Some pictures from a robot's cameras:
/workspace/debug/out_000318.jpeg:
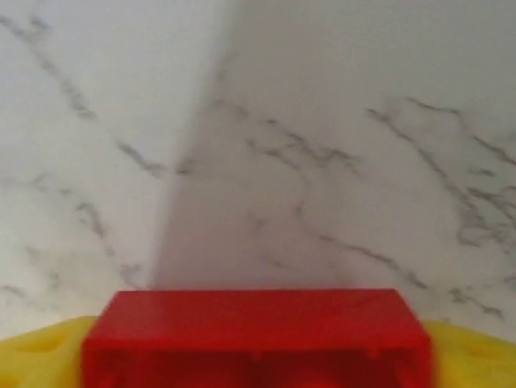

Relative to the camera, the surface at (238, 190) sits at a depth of 0.094 m.
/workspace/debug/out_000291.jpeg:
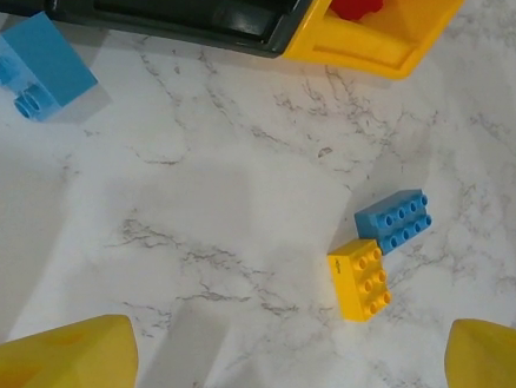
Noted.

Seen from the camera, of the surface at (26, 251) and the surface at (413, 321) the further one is the surface at (413, 321).
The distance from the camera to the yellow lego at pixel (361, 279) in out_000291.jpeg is 0.301 m.
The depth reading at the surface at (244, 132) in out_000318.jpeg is 0.092 m.
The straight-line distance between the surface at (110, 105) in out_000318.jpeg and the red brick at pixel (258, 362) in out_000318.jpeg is 0.048 m.
